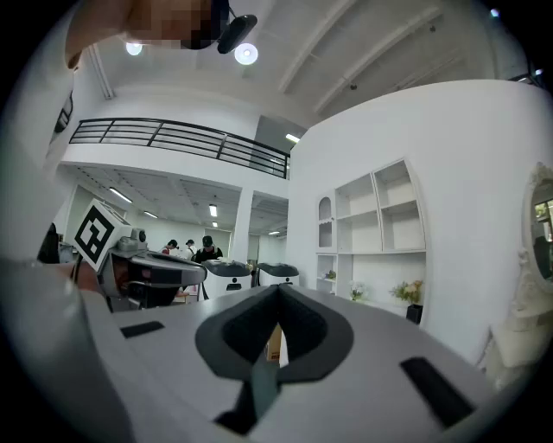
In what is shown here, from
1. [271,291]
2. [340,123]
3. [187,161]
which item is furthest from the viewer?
[187,161]

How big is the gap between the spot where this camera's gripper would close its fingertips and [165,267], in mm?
138

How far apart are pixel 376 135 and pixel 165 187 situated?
426.2 centimetres

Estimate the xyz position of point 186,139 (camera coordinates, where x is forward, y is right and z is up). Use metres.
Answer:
(2.235, -2.016, 1.777)

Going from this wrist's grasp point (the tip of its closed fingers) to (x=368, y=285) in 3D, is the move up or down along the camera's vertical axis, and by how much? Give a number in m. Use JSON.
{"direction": "down", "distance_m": 0.533}

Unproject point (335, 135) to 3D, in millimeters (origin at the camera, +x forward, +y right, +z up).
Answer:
(1663, 860, 1283)

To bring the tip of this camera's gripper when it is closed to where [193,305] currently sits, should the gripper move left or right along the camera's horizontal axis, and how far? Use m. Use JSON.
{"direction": "left", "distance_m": 0.040}

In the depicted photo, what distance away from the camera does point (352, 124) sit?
1365mm

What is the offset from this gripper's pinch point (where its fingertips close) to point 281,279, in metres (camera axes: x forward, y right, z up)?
(1.426, 0.043, -0.665)

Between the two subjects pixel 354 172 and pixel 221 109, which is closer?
pixel 354 172

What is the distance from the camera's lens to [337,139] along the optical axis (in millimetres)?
1617

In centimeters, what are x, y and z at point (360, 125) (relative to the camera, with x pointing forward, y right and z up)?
(124.9, 102.2, 118.0)

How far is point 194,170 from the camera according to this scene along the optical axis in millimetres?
2044

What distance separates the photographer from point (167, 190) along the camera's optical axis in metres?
2.825

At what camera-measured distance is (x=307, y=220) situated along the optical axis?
79.13 inches

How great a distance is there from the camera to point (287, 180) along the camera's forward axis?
2851 mm

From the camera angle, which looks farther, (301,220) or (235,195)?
(235,195)

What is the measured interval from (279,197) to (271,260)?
4239 millimetres

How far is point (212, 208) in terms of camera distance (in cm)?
345.0

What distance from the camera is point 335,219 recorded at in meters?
1.191

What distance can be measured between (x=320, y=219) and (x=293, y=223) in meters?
1.008

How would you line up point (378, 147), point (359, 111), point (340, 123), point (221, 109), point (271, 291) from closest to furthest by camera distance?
point (271, 291)
point (378, 147)
point (359, 111)
point (340, 123)
point (221, 109)

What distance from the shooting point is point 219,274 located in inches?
49.85

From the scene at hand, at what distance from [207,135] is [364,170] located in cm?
313.1

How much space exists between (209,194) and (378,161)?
3488mm

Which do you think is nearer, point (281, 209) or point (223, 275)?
point (223, 275)

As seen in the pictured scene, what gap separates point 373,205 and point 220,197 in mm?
3318
